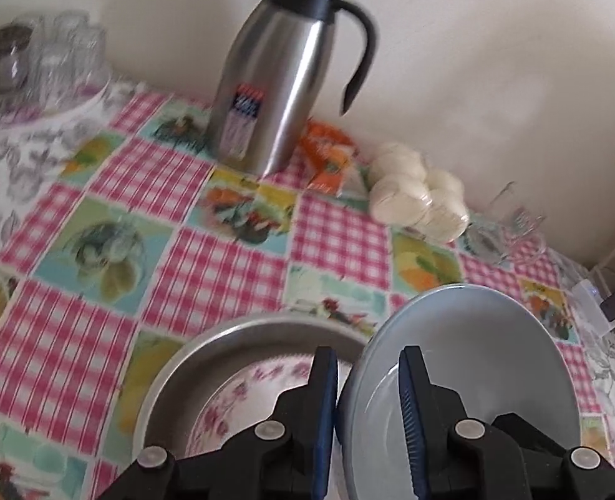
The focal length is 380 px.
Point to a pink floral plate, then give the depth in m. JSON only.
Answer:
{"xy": [247, 392], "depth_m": 0.251}

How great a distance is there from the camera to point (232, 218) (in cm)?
43.1

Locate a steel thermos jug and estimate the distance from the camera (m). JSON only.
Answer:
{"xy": [285, 79], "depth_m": 0.409}

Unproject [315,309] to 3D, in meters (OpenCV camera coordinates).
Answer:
(0.007, 0.060, 0.385)

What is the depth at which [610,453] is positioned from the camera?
1.192ft

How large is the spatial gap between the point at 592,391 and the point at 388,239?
404 millimetres

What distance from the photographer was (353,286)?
0.425 metres

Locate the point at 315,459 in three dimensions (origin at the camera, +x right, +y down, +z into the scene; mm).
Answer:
(0, 44, 73)

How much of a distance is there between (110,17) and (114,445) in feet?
2.054

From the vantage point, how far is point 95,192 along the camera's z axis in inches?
15.02

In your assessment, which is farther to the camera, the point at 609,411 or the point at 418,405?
the point at 609,411

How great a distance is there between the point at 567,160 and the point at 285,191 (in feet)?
1.736

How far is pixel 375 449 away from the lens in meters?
0.123

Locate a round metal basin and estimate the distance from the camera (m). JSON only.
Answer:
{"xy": [216, 355], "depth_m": 0.255}

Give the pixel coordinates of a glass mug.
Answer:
(509,229)

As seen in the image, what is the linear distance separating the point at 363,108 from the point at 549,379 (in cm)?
54.6

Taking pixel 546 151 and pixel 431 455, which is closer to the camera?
pixel 431 455

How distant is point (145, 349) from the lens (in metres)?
0.297

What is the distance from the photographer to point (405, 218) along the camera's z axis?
50.6cm

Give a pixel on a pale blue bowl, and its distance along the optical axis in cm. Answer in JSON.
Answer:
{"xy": [466, 380], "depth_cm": 13.7}

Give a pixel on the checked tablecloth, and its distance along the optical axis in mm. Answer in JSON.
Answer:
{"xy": [129, 241], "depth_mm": 361}

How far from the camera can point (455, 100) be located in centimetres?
55.8

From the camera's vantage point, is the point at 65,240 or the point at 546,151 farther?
the point at 546,151
